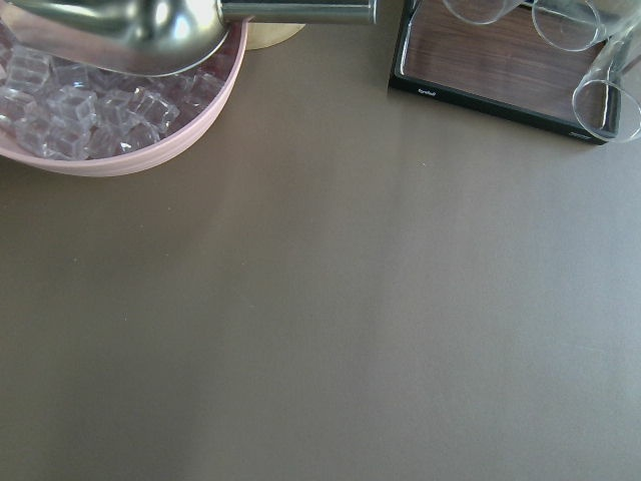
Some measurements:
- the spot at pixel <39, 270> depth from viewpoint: 33.4 centimetres
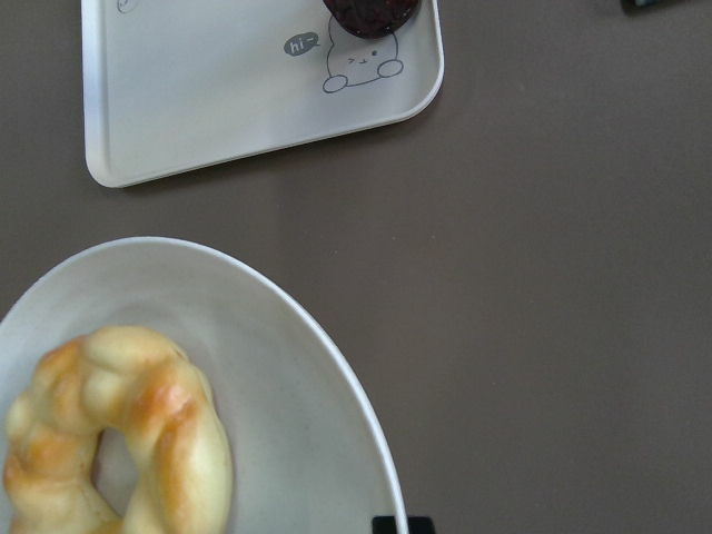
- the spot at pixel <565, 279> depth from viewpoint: 30.1 centimetres
